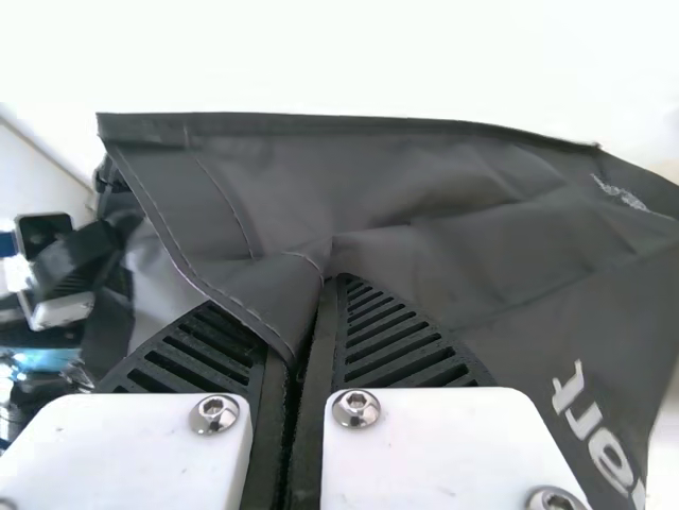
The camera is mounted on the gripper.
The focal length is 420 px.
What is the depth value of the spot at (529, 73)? 39.6 cm
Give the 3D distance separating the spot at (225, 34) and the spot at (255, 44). 3.7 cm
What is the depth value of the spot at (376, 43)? 43.5 cm
